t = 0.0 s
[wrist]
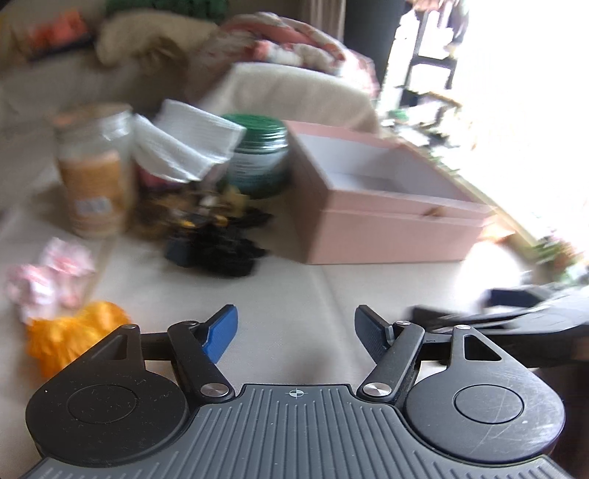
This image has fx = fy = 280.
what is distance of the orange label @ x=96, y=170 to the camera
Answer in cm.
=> 16.3
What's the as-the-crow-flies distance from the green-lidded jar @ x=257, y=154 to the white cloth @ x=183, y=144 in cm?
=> 7.0
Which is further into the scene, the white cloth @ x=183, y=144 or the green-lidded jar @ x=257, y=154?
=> green-lidded jar
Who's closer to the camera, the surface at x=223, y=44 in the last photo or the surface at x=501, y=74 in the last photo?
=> surface at x=223, y=44 in the last photo
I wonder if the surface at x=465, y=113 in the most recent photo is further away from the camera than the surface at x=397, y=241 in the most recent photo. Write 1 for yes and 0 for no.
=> 1
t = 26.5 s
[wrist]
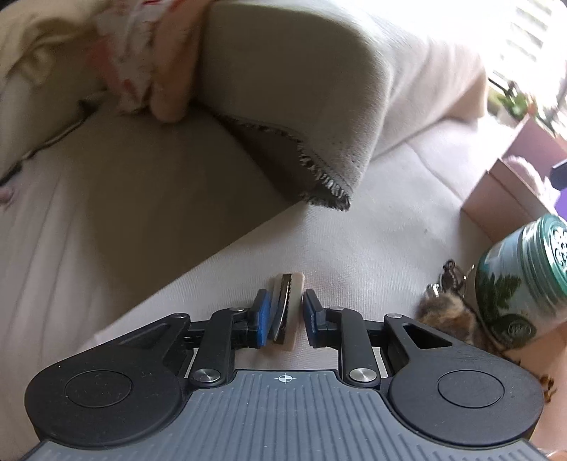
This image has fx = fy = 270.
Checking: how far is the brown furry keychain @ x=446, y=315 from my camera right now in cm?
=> 14.3
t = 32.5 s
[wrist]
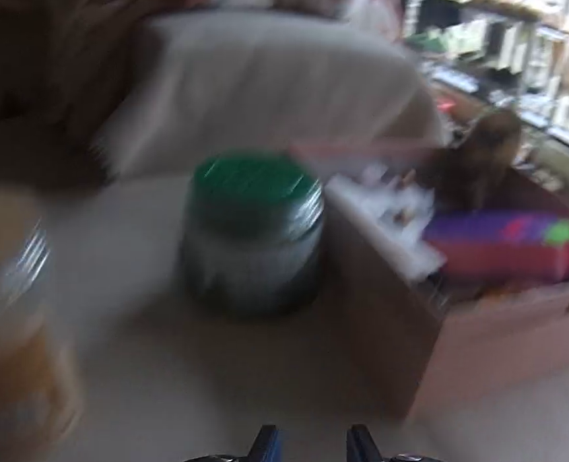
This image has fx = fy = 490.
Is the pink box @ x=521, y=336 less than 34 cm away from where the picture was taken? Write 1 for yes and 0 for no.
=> 1
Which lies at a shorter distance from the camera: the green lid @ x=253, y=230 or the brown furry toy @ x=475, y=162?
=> green lid
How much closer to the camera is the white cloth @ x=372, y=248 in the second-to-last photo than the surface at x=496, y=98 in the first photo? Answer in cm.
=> 153.0
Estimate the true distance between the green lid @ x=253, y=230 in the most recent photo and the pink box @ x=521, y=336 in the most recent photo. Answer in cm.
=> 14.2
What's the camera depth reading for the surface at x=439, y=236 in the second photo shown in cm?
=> 19.1
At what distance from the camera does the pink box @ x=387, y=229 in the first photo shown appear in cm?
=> 21.7
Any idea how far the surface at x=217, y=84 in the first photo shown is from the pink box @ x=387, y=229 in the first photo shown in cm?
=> 32.9
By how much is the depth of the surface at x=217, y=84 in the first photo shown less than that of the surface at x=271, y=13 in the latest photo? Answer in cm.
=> 17.6
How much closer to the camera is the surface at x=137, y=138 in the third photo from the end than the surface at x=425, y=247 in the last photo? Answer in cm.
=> 11.9
